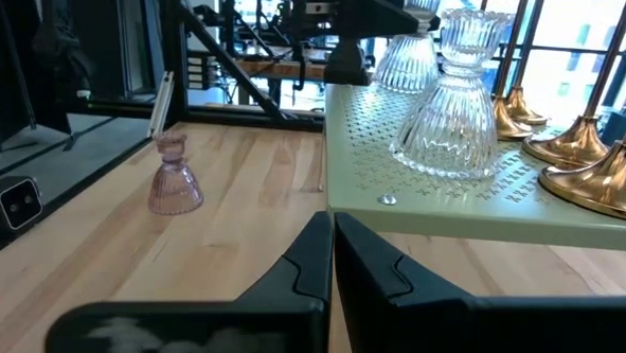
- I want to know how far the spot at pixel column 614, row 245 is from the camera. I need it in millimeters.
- Approximately 167 millimeters
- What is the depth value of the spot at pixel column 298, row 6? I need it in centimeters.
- Approximately 33.1 centimeters
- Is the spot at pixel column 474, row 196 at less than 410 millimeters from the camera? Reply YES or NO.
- YES
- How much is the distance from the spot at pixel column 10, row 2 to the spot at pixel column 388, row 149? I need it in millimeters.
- Approximately 3501 millimeters
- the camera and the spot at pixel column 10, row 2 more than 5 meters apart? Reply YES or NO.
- NO
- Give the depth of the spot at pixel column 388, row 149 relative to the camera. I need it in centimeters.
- Approximately 23.7 centimeters
